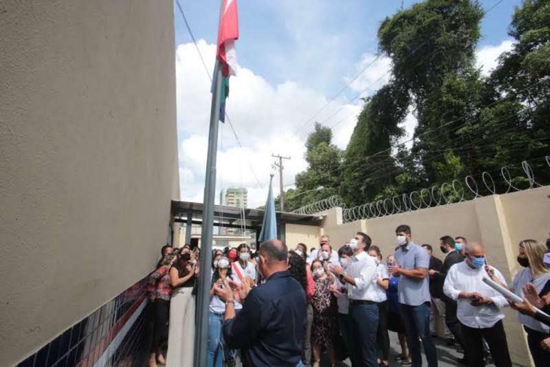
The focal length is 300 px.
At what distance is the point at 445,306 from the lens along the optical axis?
5207 millimetres

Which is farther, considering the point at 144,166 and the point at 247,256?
the point at 247,256

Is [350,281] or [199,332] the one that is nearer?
[199,332]

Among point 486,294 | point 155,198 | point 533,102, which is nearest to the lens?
point 486,294

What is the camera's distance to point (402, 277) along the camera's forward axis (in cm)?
405

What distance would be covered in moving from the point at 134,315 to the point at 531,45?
1837cm

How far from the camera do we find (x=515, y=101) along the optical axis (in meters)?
13.0

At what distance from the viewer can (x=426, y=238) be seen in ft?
23.5

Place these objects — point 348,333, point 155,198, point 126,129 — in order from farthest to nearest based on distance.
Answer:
point 155,198 > point 348,333 > point 126,129

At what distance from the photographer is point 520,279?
10.5ft

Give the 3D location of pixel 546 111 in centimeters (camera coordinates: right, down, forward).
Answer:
(1109, -294, 1218)

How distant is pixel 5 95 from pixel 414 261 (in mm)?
4267

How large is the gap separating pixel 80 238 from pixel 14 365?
0.67 metres

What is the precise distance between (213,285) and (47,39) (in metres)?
3.03

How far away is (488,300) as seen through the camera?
3.26 m

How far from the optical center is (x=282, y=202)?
2094 cm

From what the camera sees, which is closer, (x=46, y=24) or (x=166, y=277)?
(x=46, y=24)

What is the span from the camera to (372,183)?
66.0ft

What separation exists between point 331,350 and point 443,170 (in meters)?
13.7

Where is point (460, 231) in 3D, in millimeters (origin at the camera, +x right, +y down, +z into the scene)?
(3834, 992, 6156)

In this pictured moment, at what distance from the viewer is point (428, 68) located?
18.2 meters

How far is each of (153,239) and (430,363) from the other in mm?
4598

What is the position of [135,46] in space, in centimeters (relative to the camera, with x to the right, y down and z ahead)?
(-129, -126, 275)
